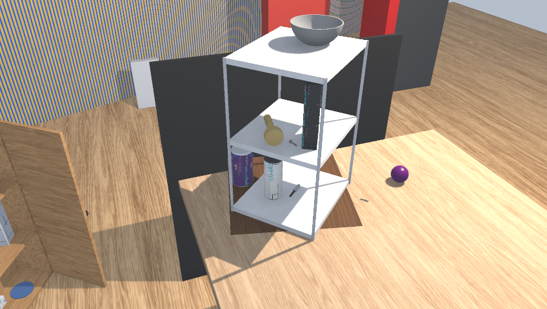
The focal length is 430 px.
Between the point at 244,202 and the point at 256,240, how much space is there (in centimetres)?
14.4

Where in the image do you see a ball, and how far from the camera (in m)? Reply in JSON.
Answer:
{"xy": [399, 174], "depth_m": 1.323}

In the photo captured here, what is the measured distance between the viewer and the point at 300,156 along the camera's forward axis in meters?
1.045

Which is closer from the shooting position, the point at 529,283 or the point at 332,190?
the point at 529,283

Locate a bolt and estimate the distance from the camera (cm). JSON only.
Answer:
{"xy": [272, 132], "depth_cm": 106.2}

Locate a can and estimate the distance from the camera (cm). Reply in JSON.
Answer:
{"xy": [242, 167], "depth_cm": 128.3}

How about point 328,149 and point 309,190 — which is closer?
point 328,149

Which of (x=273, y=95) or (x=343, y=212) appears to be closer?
(x=343, y=212)

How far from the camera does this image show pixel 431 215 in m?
1.227

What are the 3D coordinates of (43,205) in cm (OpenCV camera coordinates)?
(-94.7, 21.1, 178.6)

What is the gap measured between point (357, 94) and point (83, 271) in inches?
56.77

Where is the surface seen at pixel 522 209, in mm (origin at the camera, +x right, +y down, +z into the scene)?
(720, 159, 1252)

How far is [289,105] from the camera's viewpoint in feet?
4.203

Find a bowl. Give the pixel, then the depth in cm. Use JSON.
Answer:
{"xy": [316, 23], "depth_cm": 111.8}

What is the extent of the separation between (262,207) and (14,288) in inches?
55.38

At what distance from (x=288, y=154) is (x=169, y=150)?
71.3cm

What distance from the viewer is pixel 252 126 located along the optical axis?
117.0cm

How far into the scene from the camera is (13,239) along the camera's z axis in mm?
1830

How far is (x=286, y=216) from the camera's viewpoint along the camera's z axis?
1192 millimetres

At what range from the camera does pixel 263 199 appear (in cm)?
125.3

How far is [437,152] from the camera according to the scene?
1.511m
